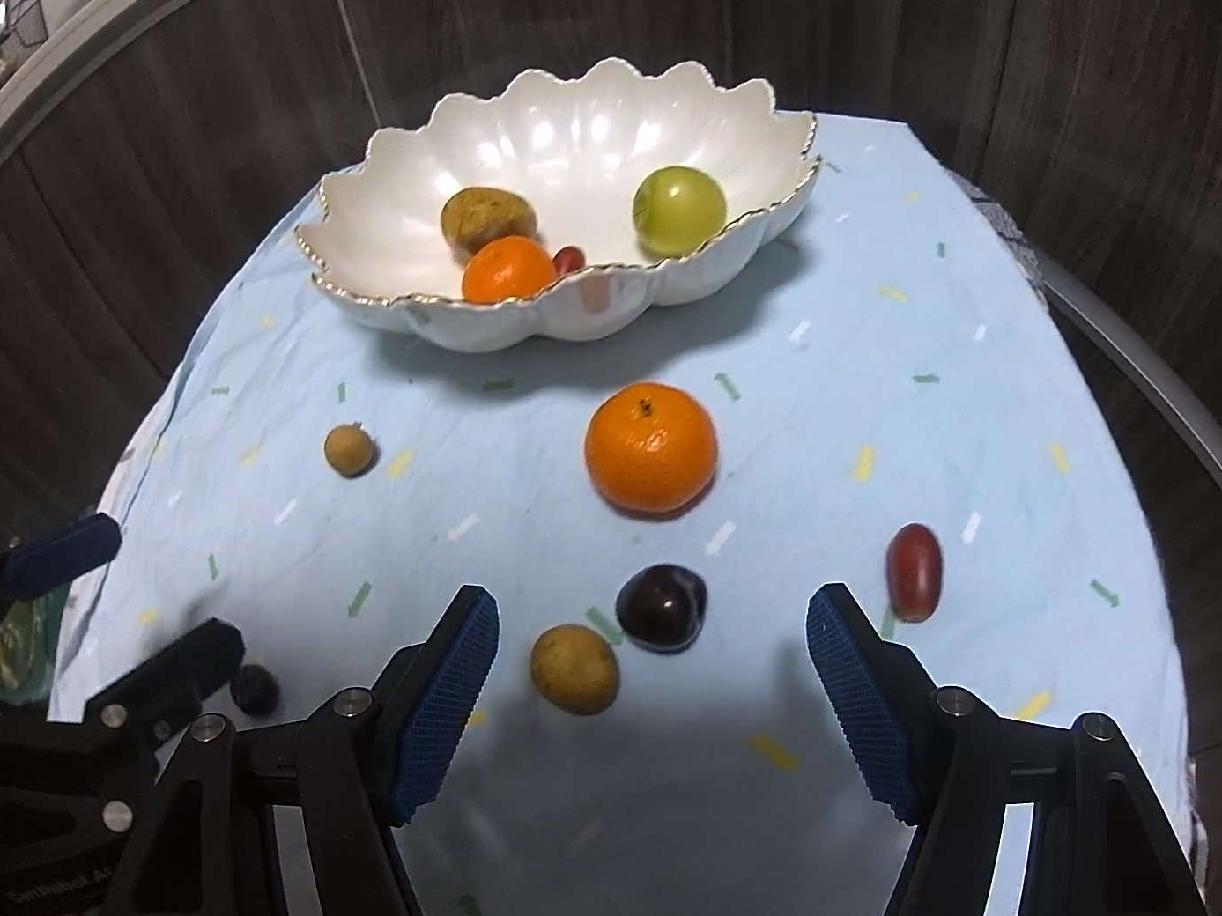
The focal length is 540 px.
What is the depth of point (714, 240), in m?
0.18
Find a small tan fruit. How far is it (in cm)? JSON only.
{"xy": [572, 662], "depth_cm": 14.3}
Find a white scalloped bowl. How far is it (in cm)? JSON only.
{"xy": [572, 145], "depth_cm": 34.3}
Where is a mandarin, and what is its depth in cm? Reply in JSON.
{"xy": [650, 443], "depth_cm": 17.3}
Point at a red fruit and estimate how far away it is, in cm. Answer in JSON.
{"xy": [914, 555], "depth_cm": 15.8}
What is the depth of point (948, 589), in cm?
16.3
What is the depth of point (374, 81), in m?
0.41
